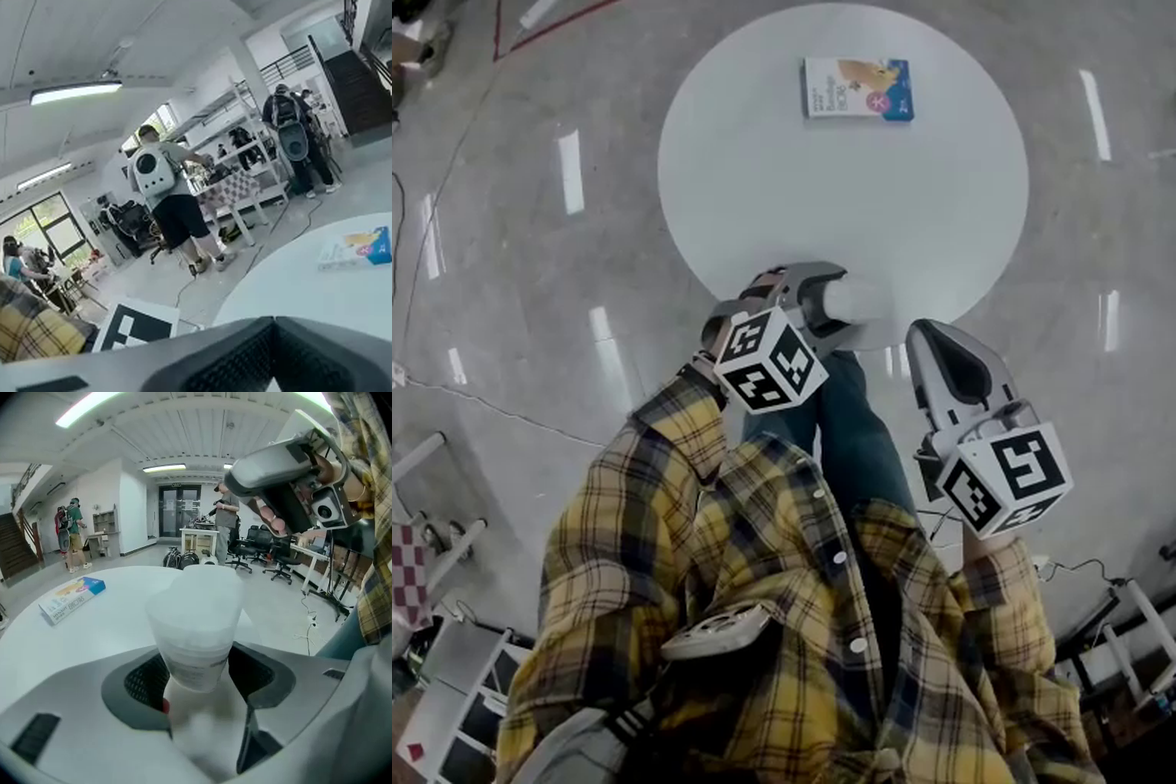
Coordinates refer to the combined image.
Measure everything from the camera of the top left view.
<question>Tell which is farther away: the box at [357, 250] or point [336, 212].</question>
<answer>Point [336, 212].</answer>
<question>I need to know if point [308, 245] is closer than 0.2 m to the camera.</question>
<answer>No.</answer>
<question>Order point [119, 193] and point [346, 175] by distance to the camera: which is closest?</question>
<answer>Point [346, 175].</answer>
<question>How far away from the viewer does point [332, 187] sit in metres?</question>
<answer>2.24 m.</answer>
<question>Work out how far point [370, 208] is from the box at [357, 250]. (in metres)</question>
<answer>1.68 m.</answer>
<question>Say how far point [346, 175] is from point [119, 193]. (in metres)</question>
<answer>5.27 m.</answer>
